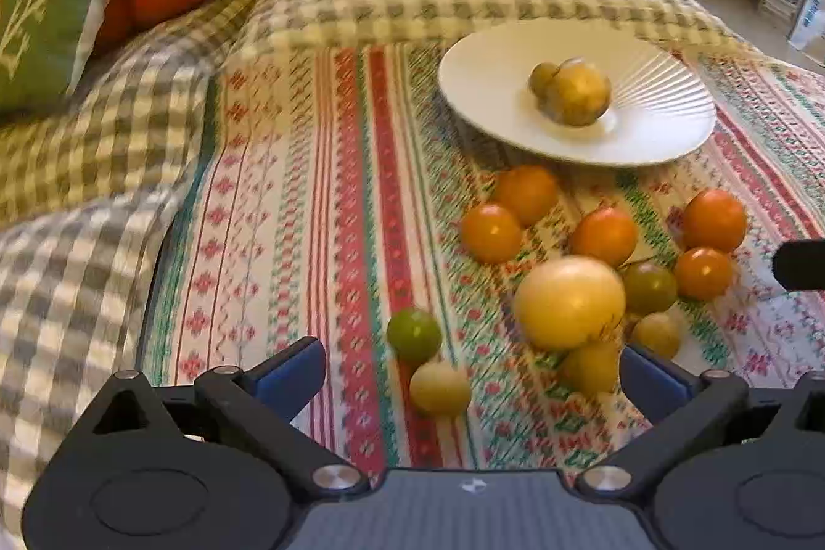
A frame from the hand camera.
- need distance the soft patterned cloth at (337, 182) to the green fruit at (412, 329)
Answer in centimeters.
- 14.6 centimeters
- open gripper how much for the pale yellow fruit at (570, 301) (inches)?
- 2.1 inches
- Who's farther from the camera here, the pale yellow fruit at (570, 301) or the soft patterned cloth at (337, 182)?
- The soft patterned cloth
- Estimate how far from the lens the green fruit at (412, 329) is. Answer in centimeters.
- 21.5 centimeters
